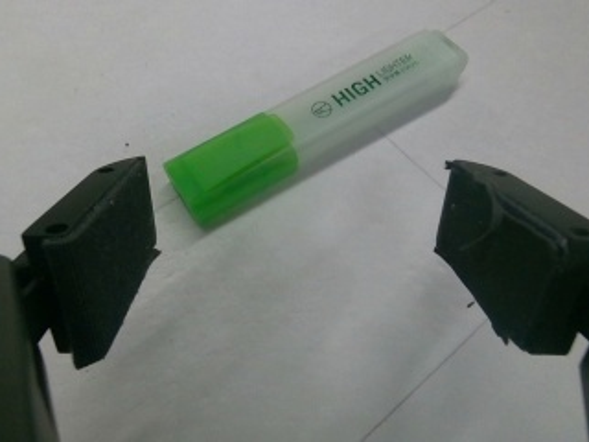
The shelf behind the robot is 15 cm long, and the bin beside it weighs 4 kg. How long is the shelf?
The shelf is 15 cm long.

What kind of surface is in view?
A white, flat surface with thin lines

Camera-to-point x=129, y=113 range, in cm? Just the number.
15.1

From this vantage point, how far off is the pen at x=313, y=126, in cm? Just the number.
13.7

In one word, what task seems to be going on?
Grasping

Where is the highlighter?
On the white surface

How far does point x=501, y=231 lie from the point of view of this shot, in cm? Just the number.
8.5

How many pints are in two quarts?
There are four pints in two quarts.

